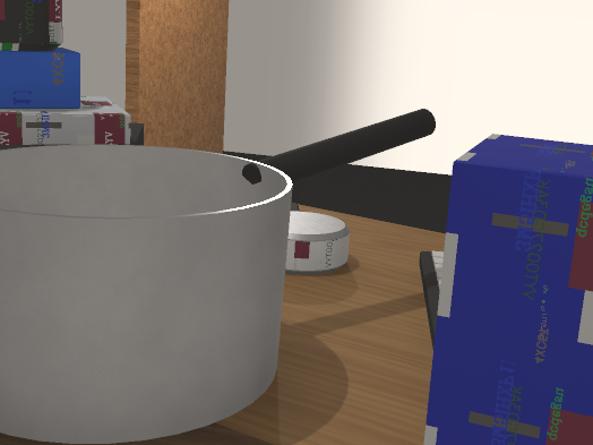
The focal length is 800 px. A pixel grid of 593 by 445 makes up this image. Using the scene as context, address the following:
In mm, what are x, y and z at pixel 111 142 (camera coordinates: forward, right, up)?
(648, -148, 65)

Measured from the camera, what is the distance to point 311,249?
2.166ft

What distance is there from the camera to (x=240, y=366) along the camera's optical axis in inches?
16.93

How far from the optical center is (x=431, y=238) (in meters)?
0.803

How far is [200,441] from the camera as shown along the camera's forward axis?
410mm

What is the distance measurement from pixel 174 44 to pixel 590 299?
5.598ft

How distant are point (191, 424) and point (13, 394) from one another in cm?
8.8

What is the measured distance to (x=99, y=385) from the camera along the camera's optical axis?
1.284ft

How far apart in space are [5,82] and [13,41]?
1.37 inches

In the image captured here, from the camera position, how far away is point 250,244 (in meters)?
0.413

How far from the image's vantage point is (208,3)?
2062mm

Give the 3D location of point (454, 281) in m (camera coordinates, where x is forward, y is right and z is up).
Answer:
(0.303, 0.060, -0.022)

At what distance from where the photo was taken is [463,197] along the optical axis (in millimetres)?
295

